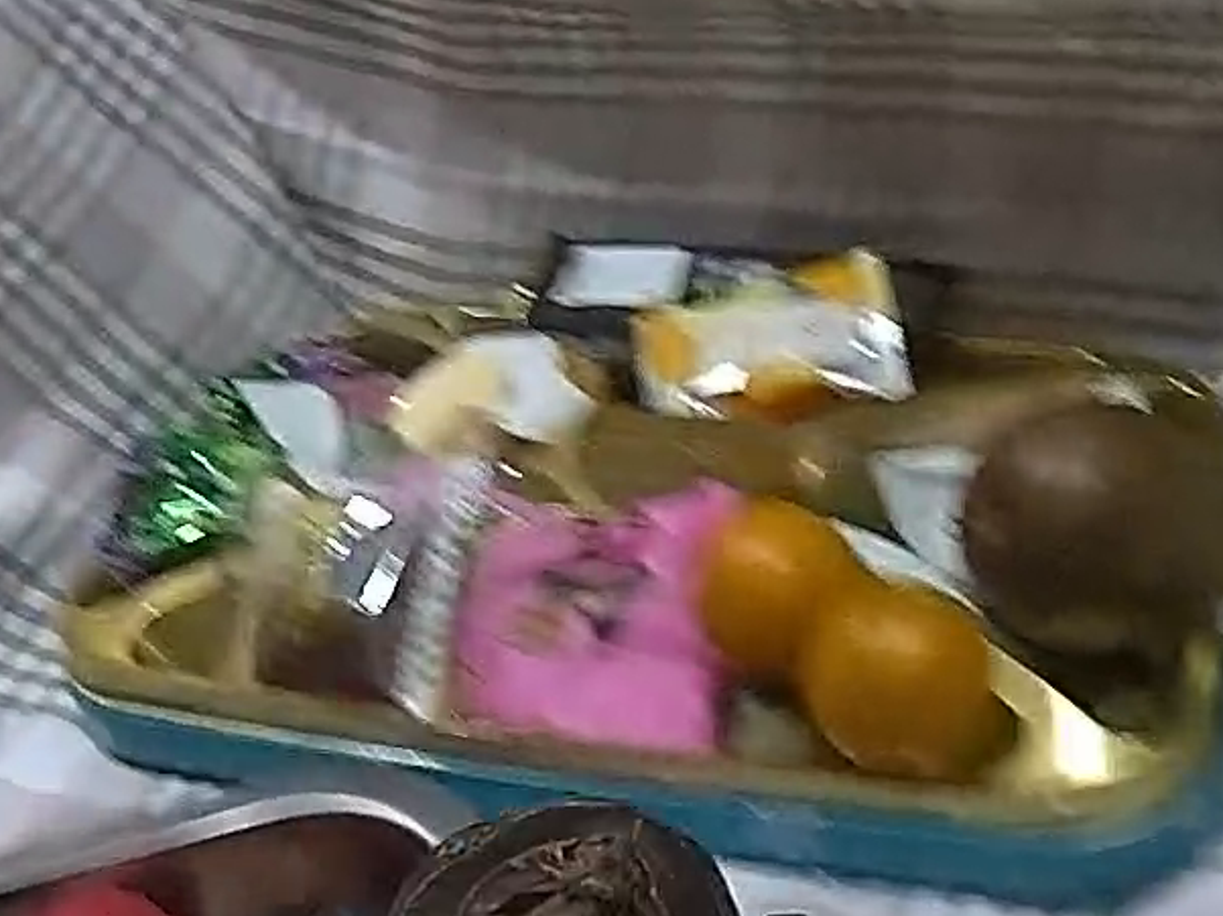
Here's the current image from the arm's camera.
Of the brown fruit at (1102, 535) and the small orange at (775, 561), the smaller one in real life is the small orange.
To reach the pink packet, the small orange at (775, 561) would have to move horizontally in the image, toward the left.
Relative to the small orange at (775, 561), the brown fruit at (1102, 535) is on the right in the image.
